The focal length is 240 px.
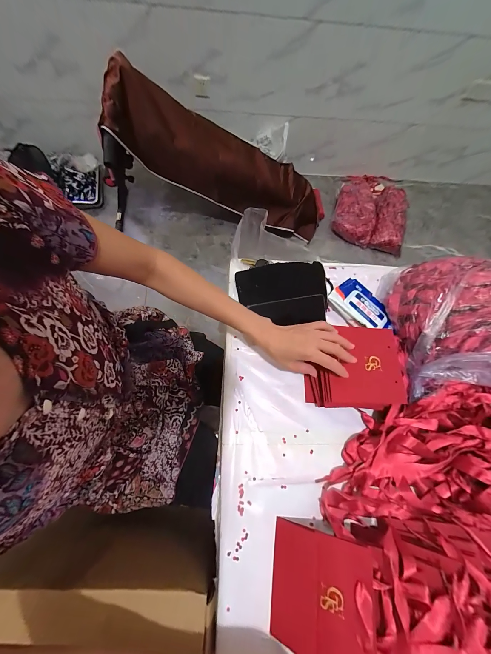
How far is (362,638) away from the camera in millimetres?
305

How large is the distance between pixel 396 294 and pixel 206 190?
117.5 cm

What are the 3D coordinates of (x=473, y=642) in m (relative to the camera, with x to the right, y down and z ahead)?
(0.273, 0.377, 0.296)

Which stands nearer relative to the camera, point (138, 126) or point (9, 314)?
point (9, 314)

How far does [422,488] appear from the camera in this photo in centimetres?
42.0

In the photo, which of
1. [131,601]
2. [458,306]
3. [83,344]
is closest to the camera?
[83,344]

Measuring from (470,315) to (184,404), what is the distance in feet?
1.890

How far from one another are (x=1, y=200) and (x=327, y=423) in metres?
0.523

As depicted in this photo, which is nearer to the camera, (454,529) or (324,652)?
(324,652)

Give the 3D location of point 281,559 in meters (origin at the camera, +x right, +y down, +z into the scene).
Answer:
(0.055, 0.360, 0.377)

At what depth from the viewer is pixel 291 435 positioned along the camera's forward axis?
448mm

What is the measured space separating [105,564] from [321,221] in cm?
175.5

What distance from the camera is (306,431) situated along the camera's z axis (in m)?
0.452

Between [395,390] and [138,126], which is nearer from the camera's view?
[395,390]

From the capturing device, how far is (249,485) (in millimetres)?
418

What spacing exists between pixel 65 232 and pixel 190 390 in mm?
396

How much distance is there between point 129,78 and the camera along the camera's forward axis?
1032 mm

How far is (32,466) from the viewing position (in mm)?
213

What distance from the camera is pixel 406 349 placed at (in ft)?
1.603

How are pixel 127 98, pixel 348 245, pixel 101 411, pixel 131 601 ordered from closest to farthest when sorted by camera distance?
1. pixel 101 411
2. pixel 131 601
3. pixel 127 98
4. pixel 348 245

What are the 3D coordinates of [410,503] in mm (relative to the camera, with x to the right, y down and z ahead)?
(272, 291, 404)

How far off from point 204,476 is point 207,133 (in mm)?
1518

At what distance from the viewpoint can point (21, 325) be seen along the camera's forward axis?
193mm
